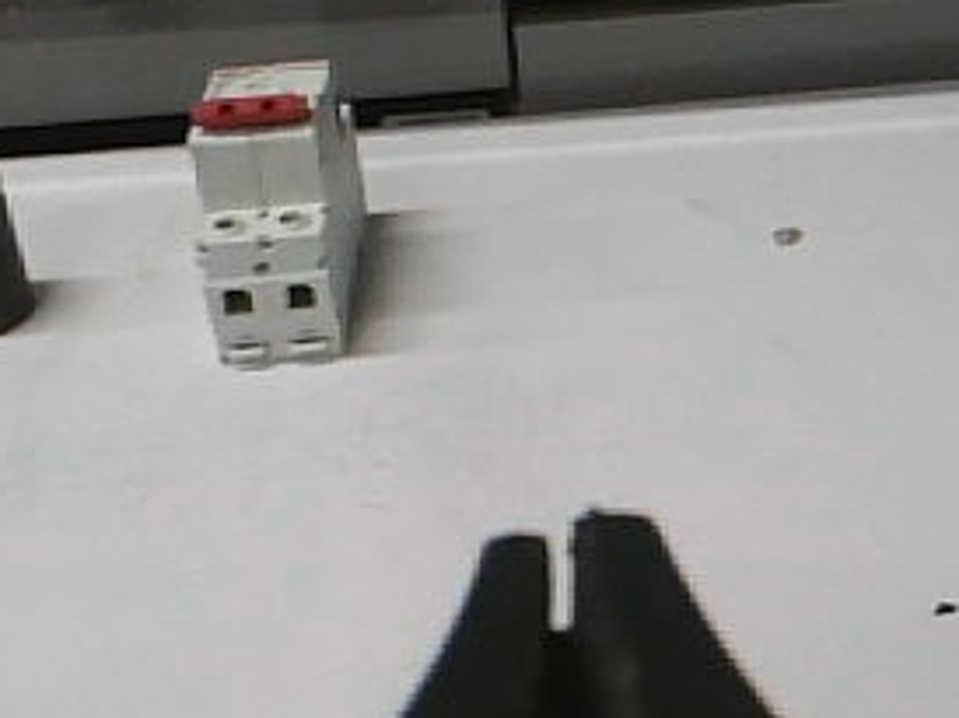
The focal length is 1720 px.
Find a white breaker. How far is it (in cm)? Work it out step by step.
Position in the image: (274, 138)
Opposite edges: (269, 64), (289, 358)
Span in the image = sqrt((289 - 269)**2 + (358 - 64)**2) = 295 px
Physical span ~ 8.4 cm
Depth = focal length * physical span / span in the image = 1720 * 8.4 / 295 = 49.0 cm
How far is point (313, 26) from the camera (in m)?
0.585
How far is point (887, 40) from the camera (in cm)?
59.2
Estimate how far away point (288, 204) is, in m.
0.479
